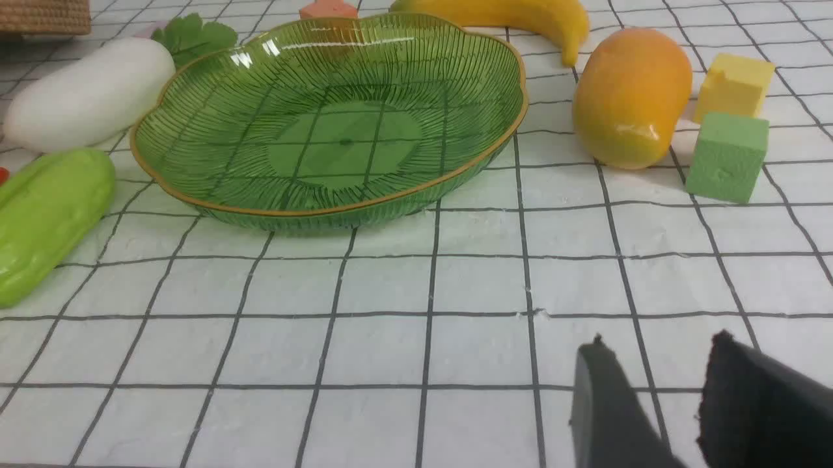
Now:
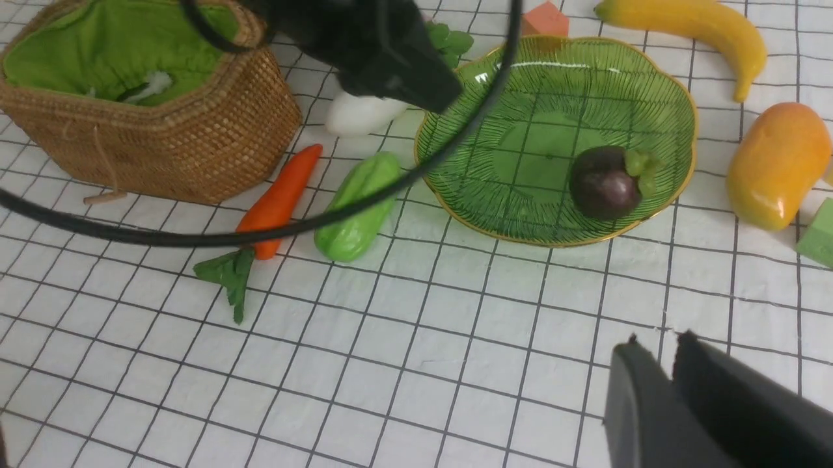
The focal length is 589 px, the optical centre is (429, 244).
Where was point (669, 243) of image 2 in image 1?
[517, 209]
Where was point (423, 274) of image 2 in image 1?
[137, 306]
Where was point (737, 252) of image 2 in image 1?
[610, 203]
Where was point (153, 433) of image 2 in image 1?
out of view
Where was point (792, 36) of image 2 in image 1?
[610, 14]
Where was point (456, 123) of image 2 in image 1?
[210, 120]
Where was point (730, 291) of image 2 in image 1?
[615, 250]
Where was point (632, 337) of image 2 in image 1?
[486, 332]
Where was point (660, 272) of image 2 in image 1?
[512, 243]
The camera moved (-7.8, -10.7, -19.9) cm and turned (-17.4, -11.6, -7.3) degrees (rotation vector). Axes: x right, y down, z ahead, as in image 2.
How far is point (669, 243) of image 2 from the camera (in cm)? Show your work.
In image 1: (517, 209)
Lens distortion: small
Corrected for the turn = (517, 209) rotated by (17.4, 11.6, 7.3) degrees = (672, 34)
Disparity in y = 34 - 243 = -209 px
Pixels from centre = 34 - 244 = -210 px
Depth = (focal length · move down - pixels from centre · move ahead) / disparity = (589 · (-10.7) - (-210) · (-19.9)) / (-209) = (-6302.3 - 4179) / (-209) = -10481.3 / (-209) = 50.1 cm
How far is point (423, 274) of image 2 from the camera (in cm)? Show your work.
In image 1: (137, 306)
Lens distortion: small
Corrected for the turn = (137, 306) rotated by (17.4, 11.6, 7.3) degrees = (275, 99)
Disparity in y = 99 - 274 = -175 px
Pixels from centre = 99 - 244 = -145 px
Depth = (focal length · move down - pixels from centre · move ahead) / disparity = (589 · (-10.7) - (-145) · (-19.9)) / (-175) = (-6302.3 - 2885.5) / (-175) = -9187.8 / (-175) = 52.5 cm
